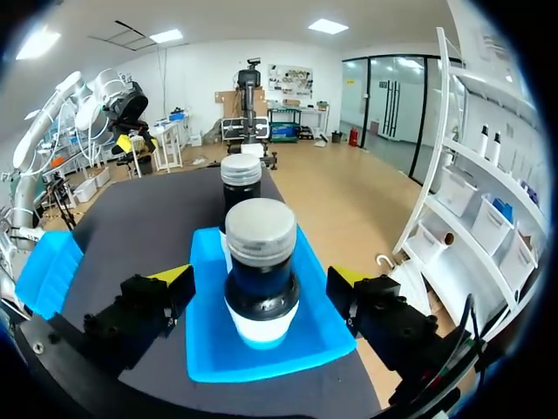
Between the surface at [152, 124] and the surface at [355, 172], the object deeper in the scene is the surface at [152, 124].
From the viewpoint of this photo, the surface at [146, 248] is 0.33 metres away.
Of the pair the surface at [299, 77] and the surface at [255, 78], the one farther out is the surface at [299, 77].
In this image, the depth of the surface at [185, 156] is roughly 3.11 metres.
